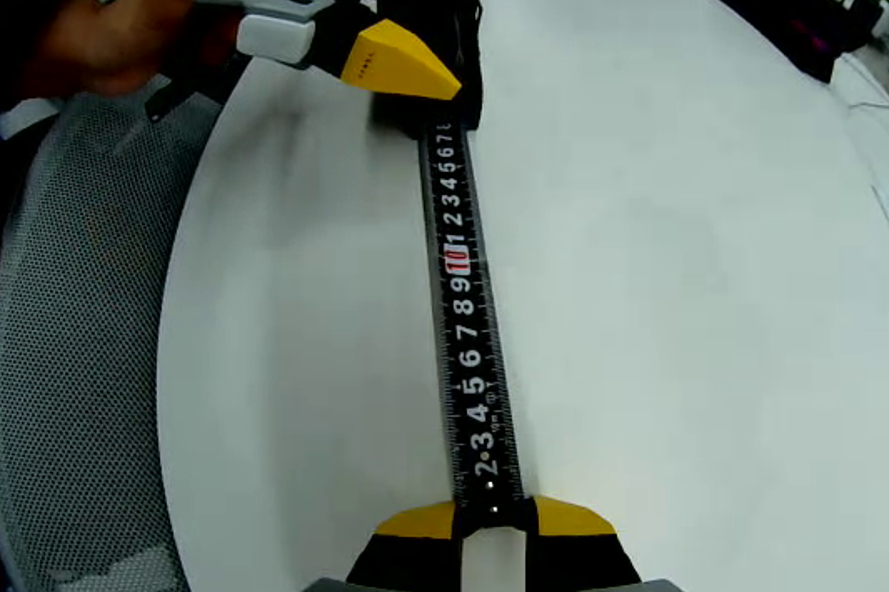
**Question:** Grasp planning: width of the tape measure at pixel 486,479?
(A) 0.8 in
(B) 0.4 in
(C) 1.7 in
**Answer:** (A) 0.8 in

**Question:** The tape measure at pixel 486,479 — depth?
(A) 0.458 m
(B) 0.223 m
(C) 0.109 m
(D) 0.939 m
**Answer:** (C) 0.109 m

